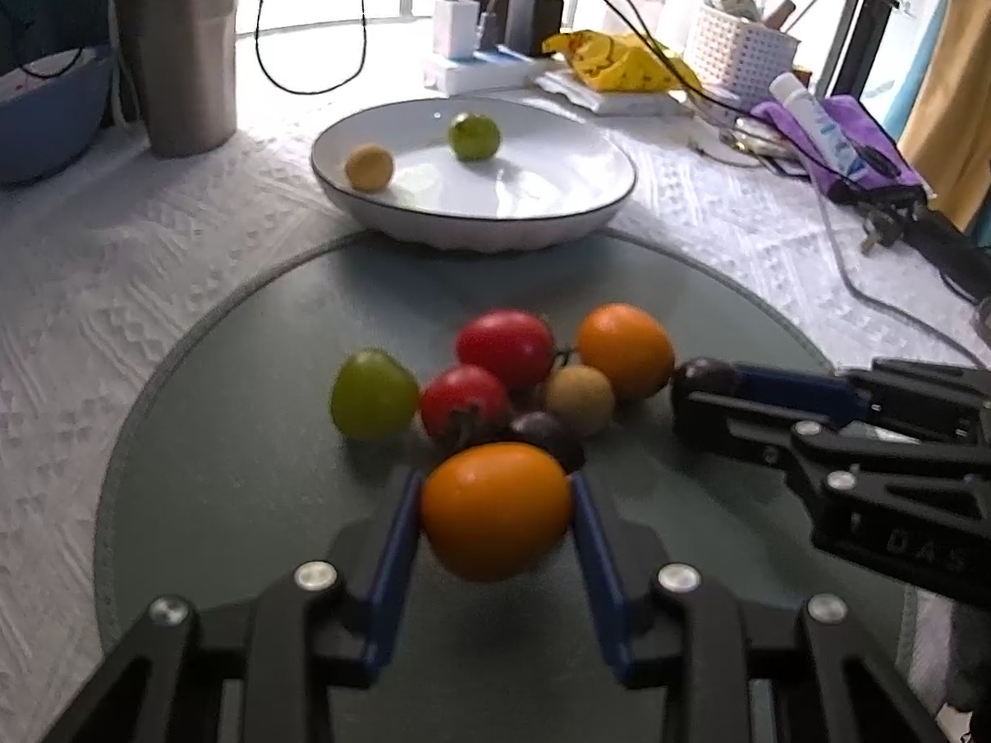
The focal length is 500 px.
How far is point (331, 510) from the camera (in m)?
0.14
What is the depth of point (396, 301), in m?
0.21
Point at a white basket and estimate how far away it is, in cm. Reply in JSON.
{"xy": [740, 51], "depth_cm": 39.6}
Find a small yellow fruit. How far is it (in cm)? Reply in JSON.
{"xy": [370, 167], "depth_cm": 24.4}
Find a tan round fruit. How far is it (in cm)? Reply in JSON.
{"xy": [581, 400], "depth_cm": 15.8}
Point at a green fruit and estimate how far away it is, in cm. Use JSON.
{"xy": [372, 396], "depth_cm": 14.5}
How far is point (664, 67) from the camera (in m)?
0.39
